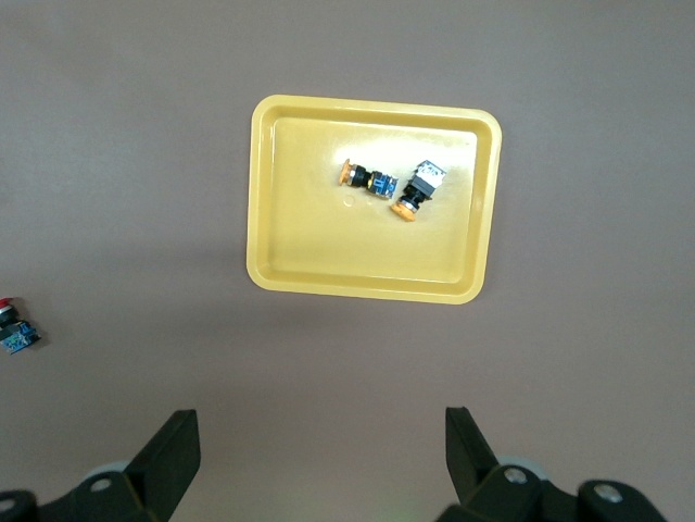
<question>Tell me the distance between the camera and the surface at x=497, y=452.</question>
<answer>Looks like 652 millimeters.</answer>
<question>is the surface at x=388, y=45 further away than 1000 millimeters from cam
Reply YES or NO.</question>
<answer>NO</answer>
<question>What's the camera's distance to the surface at x=431, y=376?</question>
<answer>I'd say 635 millimeters.</answer>
